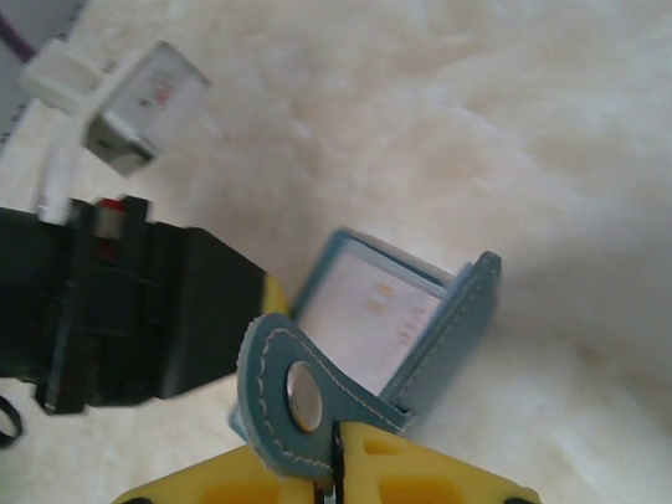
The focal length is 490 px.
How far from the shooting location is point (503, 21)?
8.48 inches

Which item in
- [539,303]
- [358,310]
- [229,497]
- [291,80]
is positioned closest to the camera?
[229,497]

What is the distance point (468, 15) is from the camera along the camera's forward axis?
0.739ft

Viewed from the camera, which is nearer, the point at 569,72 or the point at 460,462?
the point at 460,462

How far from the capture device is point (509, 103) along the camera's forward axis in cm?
20.4

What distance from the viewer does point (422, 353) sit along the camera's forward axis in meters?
0.137

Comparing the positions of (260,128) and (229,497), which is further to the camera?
(260,128)

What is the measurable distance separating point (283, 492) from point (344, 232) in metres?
0.166

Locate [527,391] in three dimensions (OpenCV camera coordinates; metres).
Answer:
(0.067, 0.049, 0.172)

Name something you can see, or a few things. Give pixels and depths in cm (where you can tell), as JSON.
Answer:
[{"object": "white card", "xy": [367, 313], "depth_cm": 20.4}, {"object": "cover", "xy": [458, 319]}]

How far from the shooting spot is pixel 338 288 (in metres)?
0.213

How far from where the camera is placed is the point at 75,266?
0.135m

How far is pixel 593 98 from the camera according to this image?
18.8 centimetres

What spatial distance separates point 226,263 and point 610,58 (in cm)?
16.5

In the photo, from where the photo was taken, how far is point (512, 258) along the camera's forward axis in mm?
187

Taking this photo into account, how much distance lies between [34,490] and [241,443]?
0.536 feet

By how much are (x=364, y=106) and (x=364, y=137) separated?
1.7cm

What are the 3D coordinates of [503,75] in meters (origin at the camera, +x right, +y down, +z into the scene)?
(0.071, -0.075, 0.209)
